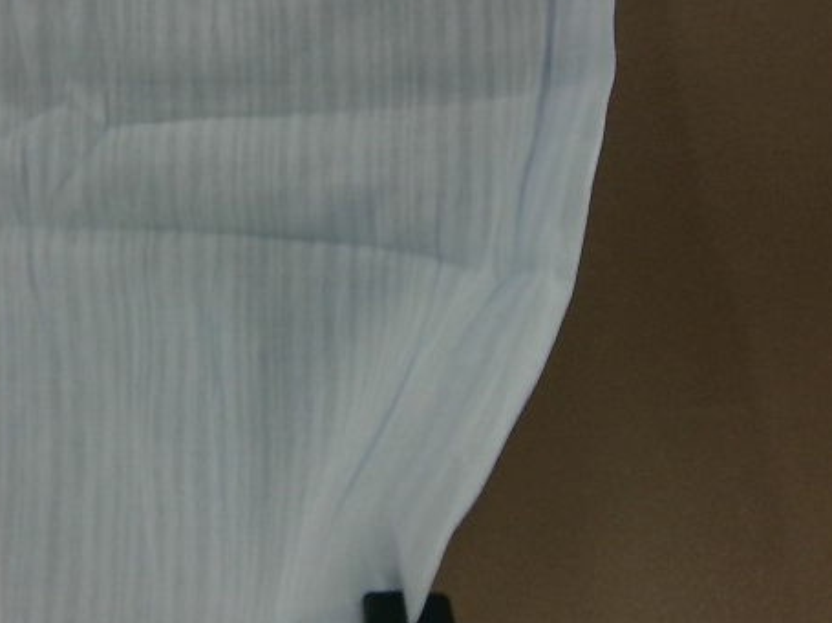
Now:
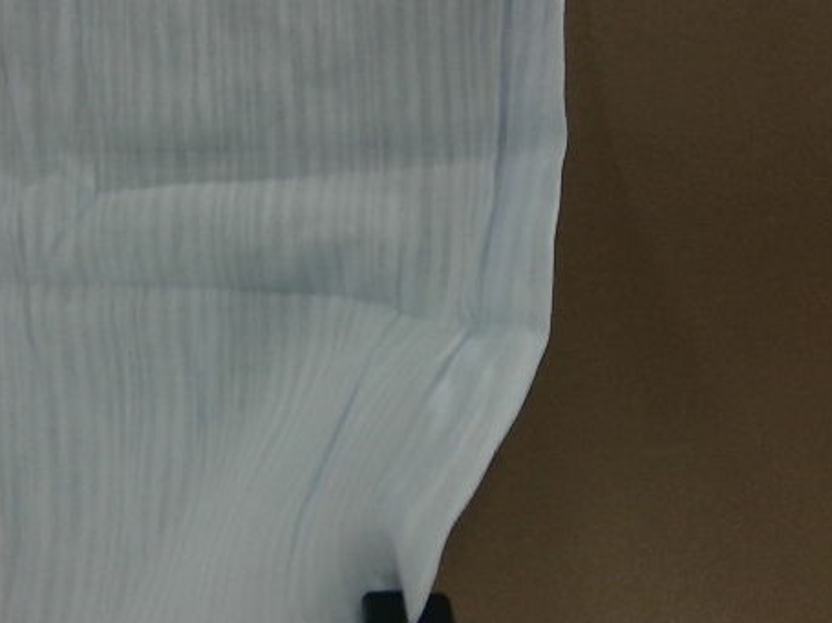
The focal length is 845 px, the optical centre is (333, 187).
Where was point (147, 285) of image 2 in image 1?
[159, 227]
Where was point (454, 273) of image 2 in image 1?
[493, 217]
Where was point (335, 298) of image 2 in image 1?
[363, 243]
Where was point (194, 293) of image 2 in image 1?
[211, 236]
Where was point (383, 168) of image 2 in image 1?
[417, 104]
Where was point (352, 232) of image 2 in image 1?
[382, 173]
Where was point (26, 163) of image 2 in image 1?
[30, 93]
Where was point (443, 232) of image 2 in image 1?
[482, 174]
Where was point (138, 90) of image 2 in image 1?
[152, 15]
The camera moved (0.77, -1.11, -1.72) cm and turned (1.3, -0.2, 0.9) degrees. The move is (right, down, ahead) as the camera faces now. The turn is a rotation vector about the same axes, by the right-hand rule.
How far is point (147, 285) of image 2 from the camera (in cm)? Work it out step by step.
Match in image 1: (159, 227)
Lens distortion: small
Without the rotation = (159, 227) rotated by (-1.3, 0.2, -0.9) degrees = (163, 249)
Disparity in y = 249 - 285 = -36 px
Pixels from centre = 249 - 187 = 62 px
Depth = (focal length × move down - pixels from centre × move ahead) / disparity = (845 × (-1.11) - 62 × (-1.72)) / (-36) = (-937.95 - (-106.64)) / (-36) = -831.31 / (-36) = 23.1 cm
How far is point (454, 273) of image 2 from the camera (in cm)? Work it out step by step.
Match in image 1: (493, 217)
Lens distortion: small
Without the rotation = (493, 217) rotated by (-1.3, 0.2, -0.9) degrees = (497, 234)
Disparity in x = 497 - 454 = 43 px
Pixels from centre = 497 - 333 = 164 px
Depth = (focal length × move right - pixels from centre × move ahead) / disparity = (845 × 0.77 - 164 × (-1.72)) / 43 = (650.65 - (-282.08)) / 43 = 932.73 / 43 = 21.7 cm
